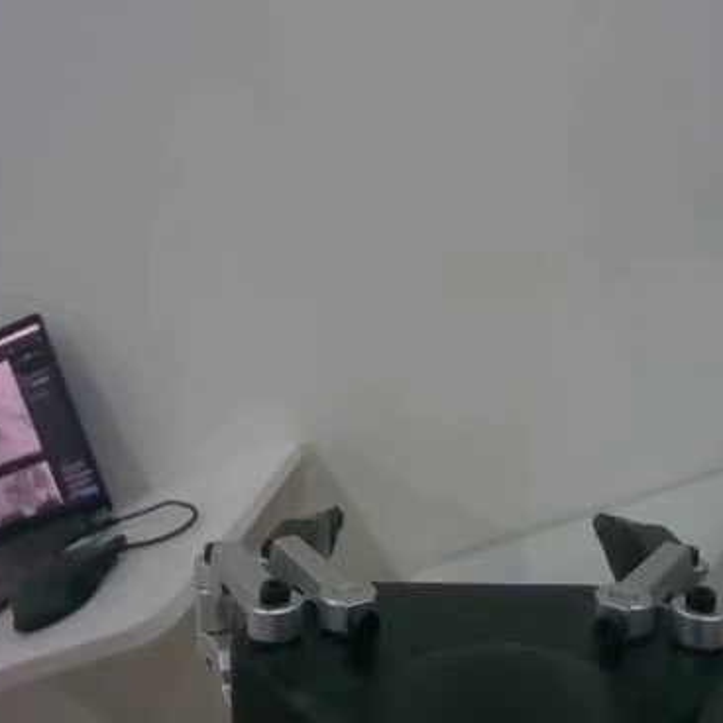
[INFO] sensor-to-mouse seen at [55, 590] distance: 52 cm
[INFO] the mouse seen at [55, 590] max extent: 11 cm
